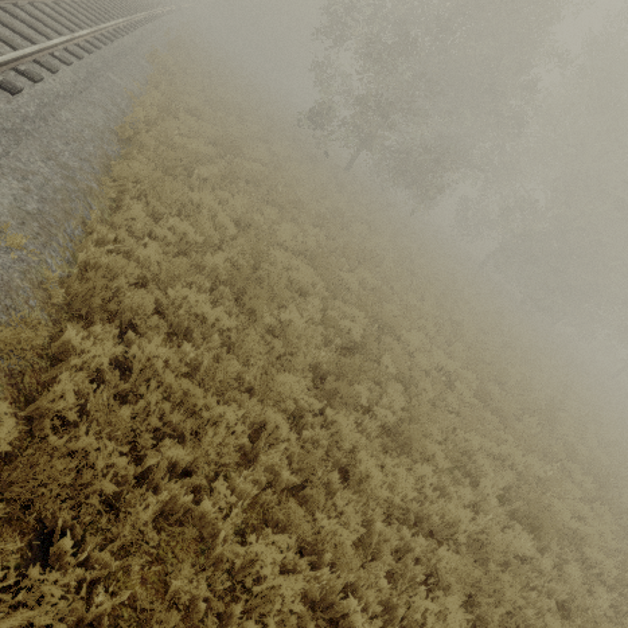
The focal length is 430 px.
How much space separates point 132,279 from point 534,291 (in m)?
32.5

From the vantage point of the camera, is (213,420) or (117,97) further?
(117,97)

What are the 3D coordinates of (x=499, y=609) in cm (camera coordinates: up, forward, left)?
(-369, 545, -229)

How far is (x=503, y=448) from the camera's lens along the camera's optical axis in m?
9.42

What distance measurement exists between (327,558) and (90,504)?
7.95ft

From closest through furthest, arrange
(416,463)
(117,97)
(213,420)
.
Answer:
(213,420) → (416,463) → (117,97)

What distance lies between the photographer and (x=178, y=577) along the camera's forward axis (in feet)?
11.3

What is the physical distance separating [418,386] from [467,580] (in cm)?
435

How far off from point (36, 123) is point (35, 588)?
7.24 metres

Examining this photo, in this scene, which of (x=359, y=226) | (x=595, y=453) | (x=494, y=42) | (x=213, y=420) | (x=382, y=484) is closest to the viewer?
(x=213, y=420)

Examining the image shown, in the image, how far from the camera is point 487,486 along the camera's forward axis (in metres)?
7.76

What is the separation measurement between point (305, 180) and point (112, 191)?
1275 centimetres

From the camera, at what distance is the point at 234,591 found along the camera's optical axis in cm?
387

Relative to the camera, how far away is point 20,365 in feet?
12.8

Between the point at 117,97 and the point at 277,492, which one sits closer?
the point at 277,492

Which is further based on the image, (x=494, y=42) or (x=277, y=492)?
(x=494, y=42)

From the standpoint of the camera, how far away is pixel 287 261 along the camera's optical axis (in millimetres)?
10094

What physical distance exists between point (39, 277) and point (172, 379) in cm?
196

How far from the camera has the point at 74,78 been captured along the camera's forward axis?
9.61m

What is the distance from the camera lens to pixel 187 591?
3.43 metres

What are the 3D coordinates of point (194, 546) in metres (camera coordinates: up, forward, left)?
(-2.16, 3.86, 1.12)

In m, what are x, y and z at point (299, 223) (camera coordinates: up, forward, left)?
(2.64, 12.75, 0.49)

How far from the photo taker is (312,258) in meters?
12.1
